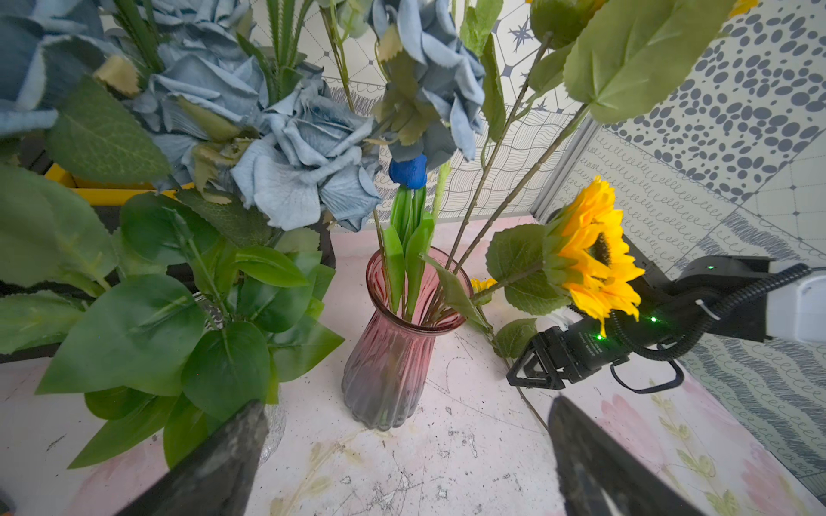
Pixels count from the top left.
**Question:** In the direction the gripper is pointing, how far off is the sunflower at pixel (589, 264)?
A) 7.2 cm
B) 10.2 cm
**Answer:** A)

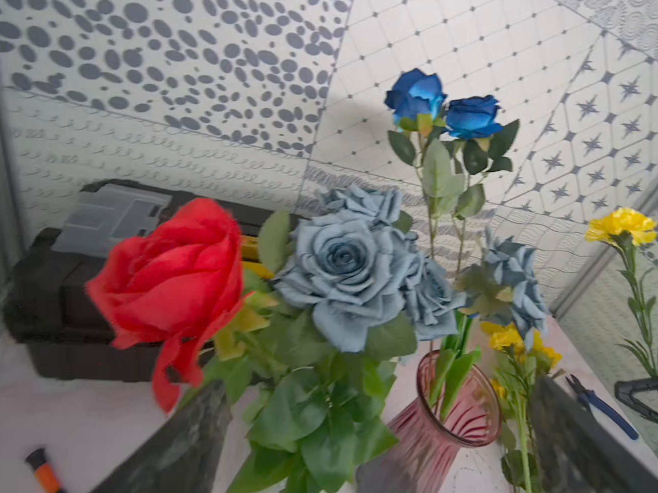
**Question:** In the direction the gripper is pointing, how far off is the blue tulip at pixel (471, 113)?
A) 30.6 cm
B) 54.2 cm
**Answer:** A)

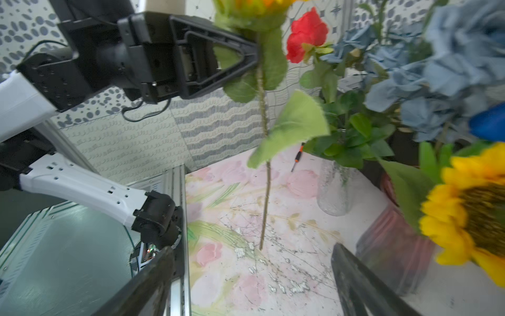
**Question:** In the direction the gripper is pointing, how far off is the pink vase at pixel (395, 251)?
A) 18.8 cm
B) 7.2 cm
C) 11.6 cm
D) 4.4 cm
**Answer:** C)

